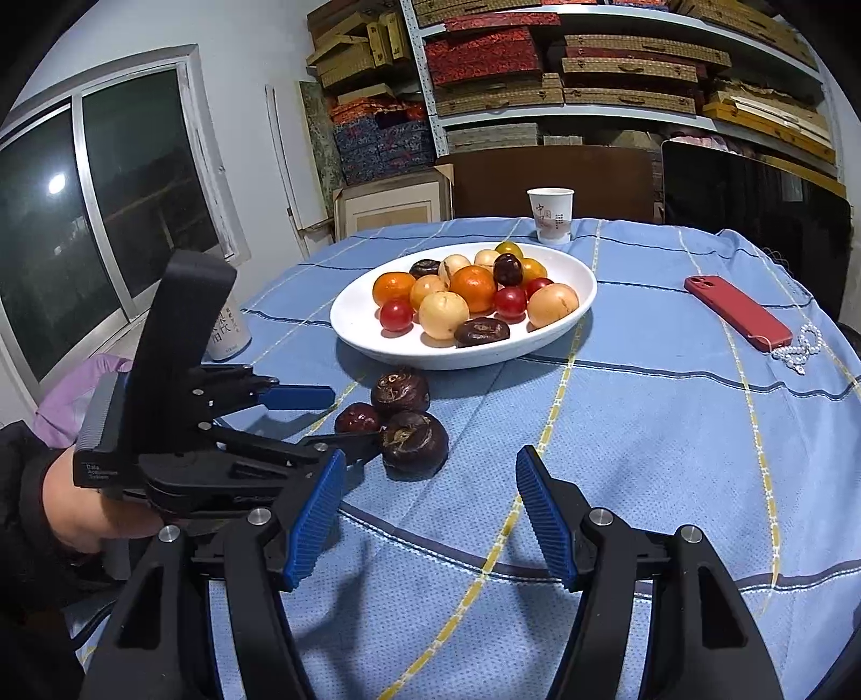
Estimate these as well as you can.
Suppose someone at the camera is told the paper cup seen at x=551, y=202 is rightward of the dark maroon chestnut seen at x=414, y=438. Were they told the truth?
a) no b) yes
b
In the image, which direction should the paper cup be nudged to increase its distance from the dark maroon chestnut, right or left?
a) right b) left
a
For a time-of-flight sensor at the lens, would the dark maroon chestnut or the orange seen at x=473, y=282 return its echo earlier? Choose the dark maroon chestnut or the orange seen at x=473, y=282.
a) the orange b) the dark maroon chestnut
b
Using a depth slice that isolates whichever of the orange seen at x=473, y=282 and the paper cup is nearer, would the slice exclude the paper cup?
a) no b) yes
b
